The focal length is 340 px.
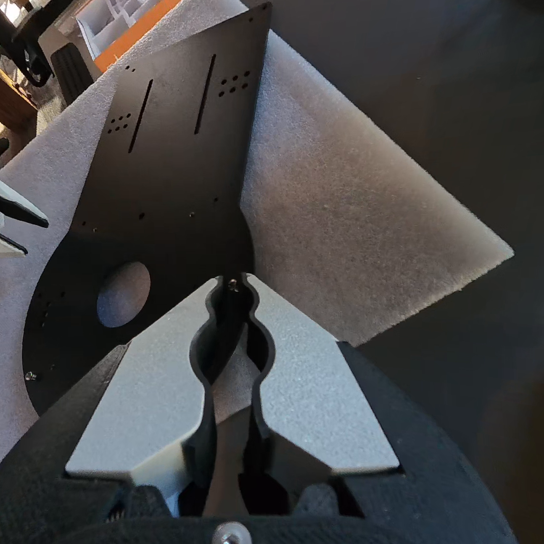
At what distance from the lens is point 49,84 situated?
293.3cm

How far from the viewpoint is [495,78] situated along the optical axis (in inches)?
6.63

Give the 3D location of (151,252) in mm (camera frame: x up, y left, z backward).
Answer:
(10, 69, -187)

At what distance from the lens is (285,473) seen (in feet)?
0.219

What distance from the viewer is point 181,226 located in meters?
0.187

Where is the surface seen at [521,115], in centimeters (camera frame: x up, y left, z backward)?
(6.1, -9.9, -15.7)

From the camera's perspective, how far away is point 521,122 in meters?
0.156

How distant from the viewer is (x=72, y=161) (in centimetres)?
26.6

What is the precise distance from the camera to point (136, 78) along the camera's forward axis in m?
0.273

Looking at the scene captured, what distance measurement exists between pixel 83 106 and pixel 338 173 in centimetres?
24.6

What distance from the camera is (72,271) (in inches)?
8.06

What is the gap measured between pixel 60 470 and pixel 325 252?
0.418 ft

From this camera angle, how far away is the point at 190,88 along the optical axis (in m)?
0.238

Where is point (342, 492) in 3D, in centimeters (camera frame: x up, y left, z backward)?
(-4.0, -1.2, -5.9)
